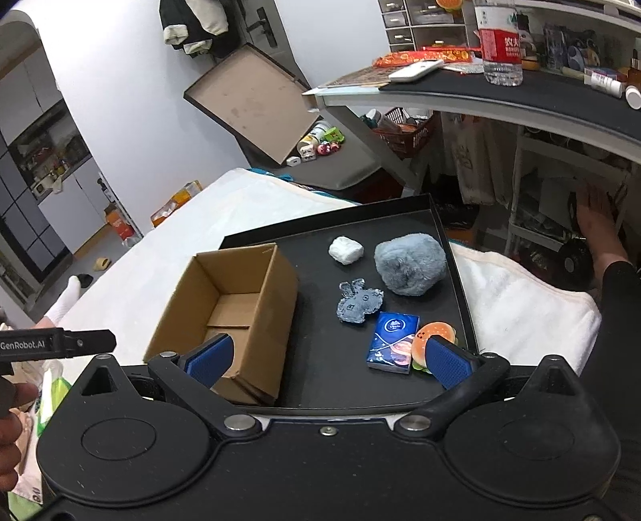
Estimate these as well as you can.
open gripper how much for the grey-blue fluffy plush seen at x=410, y=263, in centimetres?
Around 8.7cm
Estimate the camera's range to the tray seen at x=325, y=373. In centimetres, please.
Around 34.6cm
Given the white towel seen at x=524, y=319 and the box seen at x=236, y=291, return the one closer to the camera.
The white towel
